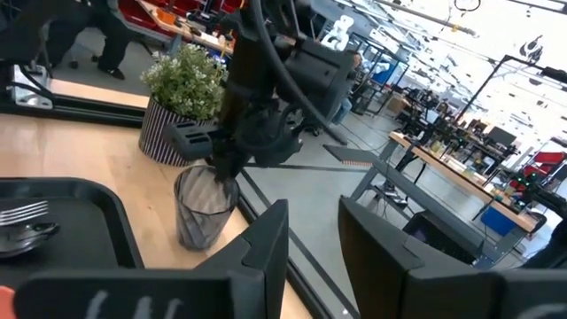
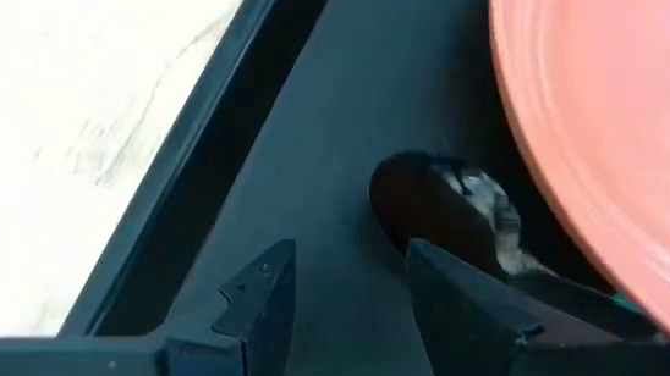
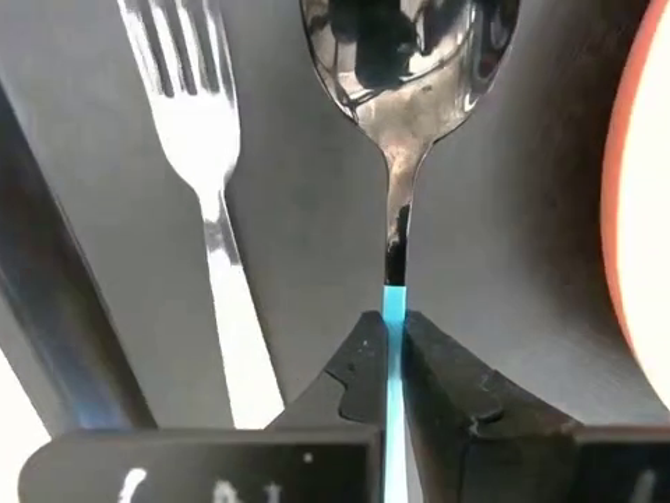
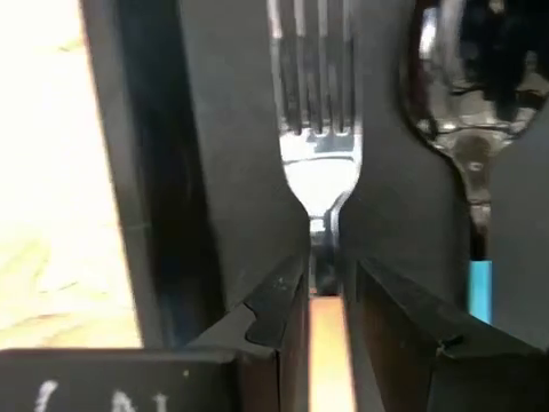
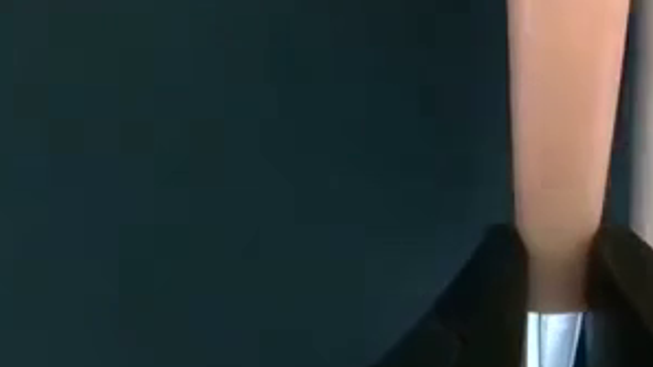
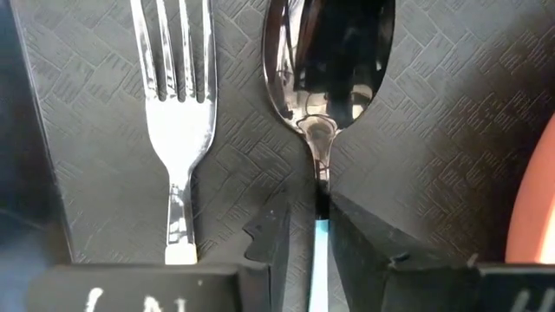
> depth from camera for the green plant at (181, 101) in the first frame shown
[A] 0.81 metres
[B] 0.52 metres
B
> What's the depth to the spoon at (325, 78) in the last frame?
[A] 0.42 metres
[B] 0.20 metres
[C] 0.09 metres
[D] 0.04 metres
C
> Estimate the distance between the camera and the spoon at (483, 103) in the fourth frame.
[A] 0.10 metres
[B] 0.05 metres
A
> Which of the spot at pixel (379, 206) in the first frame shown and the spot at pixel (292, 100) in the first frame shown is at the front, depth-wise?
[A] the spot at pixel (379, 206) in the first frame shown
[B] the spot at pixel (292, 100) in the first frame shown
B
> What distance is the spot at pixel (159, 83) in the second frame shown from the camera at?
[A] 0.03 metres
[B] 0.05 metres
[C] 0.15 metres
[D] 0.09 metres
C
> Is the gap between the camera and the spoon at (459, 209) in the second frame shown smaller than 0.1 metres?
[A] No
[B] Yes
A
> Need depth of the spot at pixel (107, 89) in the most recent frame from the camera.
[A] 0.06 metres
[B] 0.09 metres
B
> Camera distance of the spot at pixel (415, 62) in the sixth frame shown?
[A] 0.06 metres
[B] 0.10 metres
B
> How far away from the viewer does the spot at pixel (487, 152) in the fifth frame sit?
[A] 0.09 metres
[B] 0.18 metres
B
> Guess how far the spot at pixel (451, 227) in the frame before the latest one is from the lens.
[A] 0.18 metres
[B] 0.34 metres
A
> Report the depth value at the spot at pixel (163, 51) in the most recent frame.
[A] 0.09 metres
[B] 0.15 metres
A
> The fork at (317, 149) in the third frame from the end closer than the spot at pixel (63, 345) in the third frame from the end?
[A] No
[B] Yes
B
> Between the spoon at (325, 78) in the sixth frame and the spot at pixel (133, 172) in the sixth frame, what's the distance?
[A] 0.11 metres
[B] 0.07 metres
B
